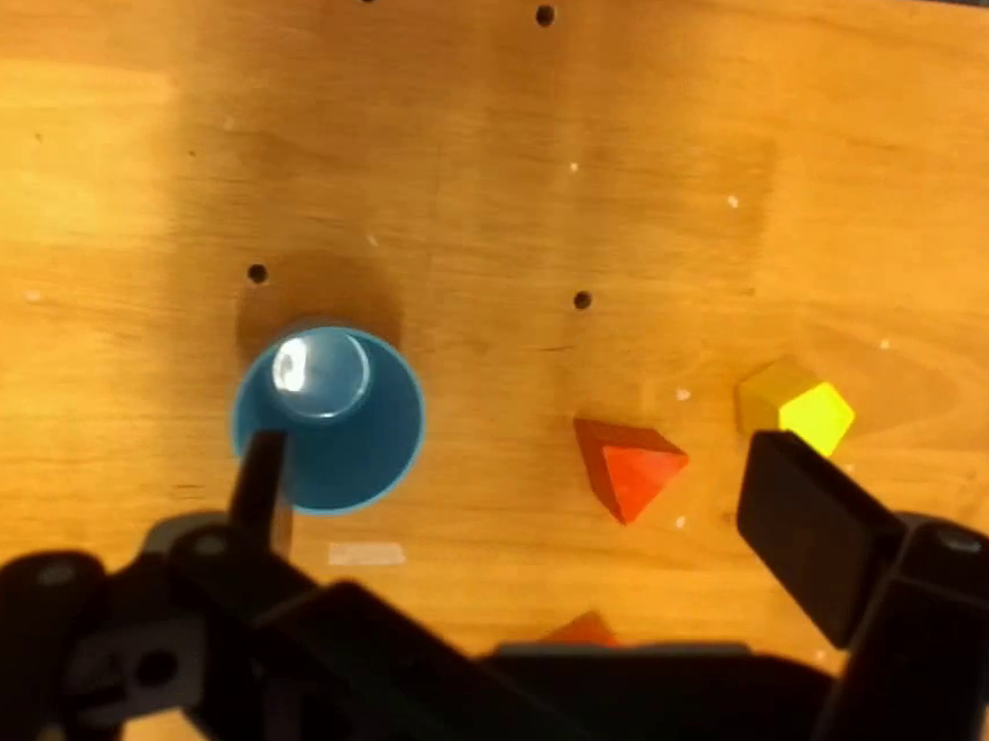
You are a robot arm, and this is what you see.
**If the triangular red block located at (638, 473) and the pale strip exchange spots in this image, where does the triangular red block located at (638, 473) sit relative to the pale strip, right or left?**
left

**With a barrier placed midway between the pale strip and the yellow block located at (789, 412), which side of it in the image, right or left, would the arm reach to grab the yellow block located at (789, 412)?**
right

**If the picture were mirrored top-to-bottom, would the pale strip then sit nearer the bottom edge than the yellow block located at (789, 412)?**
no

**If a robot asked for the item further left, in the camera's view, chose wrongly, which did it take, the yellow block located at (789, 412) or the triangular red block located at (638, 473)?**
the yellow block

